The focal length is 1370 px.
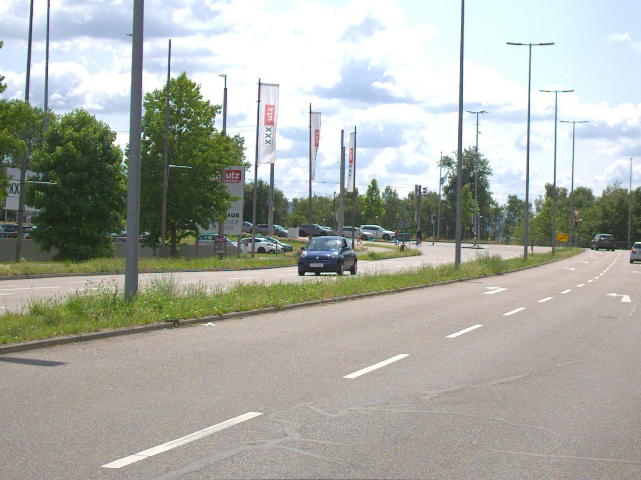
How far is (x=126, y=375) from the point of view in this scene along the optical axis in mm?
13326

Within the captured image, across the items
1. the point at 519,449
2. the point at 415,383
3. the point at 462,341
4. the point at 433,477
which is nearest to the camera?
the point at 433,477

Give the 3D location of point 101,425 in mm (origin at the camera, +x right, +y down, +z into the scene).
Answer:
(-1645, 1387, 10326)

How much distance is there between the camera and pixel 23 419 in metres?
10.3

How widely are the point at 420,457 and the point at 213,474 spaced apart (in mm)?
1760

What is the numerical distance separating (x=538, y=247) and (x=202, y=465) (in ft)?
223

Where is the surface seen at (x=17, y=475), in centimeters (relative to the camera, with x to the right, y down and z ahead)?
(-182, 141, 824)

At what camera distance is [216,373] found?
13971mm

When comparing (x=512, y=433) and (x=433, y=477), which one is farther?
(x=512, y=433)

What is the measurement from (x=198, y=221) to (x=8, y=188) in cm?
2605

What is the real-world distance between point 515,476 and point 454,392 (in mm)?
4486

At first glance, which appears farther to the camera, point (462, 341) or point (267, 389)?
point (462, 341)

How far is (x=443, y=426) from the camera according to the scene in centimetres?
1128

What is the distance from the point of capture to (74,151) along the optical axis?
61.1 meters

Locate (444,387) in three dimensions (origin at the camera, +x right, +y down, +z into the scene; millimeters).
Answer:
(1263, 1494, 13974)

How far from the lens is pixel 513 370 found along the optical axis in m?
15.9

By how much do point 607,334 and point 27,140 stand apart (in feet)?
102

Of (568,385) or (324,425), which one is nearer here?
(324,425)

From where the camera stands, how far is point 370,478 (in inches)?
340

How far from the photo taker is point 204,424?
10572 mm

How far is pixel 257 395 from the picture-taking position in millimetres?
12683

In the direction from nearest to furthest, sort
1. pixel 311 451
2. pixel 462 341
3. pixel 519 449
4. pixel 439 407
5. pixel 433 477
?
pixel 433 477, pixel 311 451, pixel 519 449, pixel 439 407, pixel 462 341

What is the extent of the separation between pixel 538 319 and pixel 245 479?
16.8 metres
